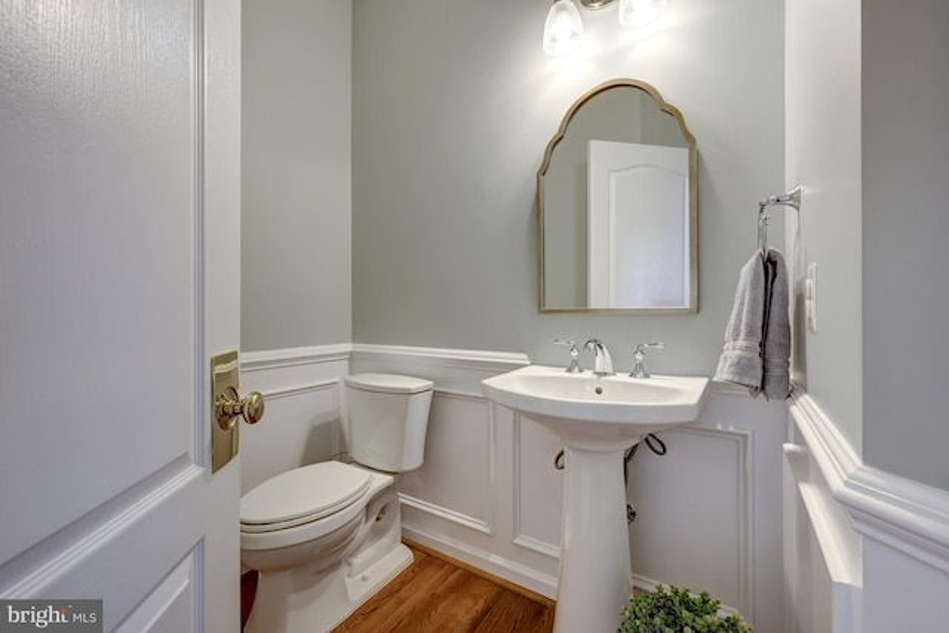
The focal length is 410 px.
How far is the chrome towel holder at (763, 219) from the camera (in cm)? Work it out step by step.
Edge pixels: (802, 188), (757, 239)
Actual span ≈ 15.5 cm
Span in pixels = √((802 − 757)² + (239 − 188)²) = 68 px
Depth = focal length × actual span ÷ span in pixels = 410 × 15.5 ÷ 68 = 93.5 cm
